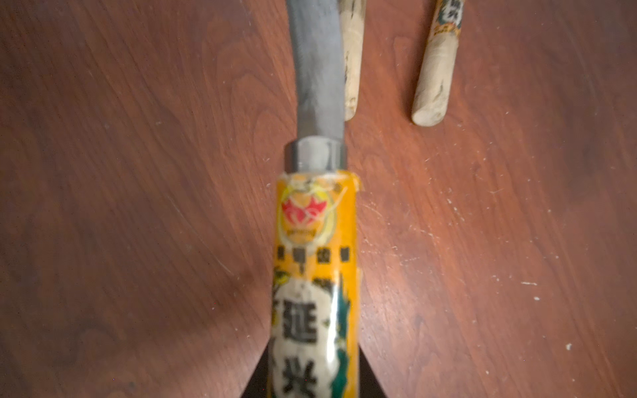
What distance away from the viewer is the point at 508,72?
220 millimetres

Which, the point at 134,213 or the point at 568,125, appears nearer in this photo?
the point at 134,213

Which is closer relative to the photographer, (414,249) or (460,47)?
(414,249)

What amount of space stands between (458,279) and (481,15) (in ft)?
0.776

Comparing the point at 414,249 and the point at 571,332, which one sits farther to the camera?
the point at 571,332

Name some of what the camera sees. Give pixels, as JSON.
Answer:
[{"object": "held sickle", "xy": [315, 241]}]

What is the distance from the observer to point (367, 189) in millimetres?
169

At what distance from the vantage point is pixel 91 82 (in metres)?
0.130

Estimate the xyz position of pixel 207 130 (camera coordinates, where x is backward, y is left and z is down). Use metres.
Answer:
(-0.144, 0.068, -0.045)

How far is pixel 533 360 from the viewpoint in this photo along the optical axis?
0.195 metres

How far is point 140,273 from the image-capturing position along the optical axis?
0.419 ft

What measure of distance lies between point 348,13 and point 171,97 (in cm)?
12.8

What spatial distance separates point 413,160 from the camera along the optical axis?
0.596 feet

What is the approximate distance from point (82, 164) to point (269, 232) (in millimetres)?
111

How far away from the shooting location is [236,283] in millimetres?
140

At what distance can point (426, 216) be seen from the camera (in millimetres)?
180

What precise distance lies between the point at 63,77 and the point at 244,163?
108 mm

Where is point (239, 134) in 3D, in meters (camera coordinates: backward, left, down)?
(-0.149, 0.049, -0.044)
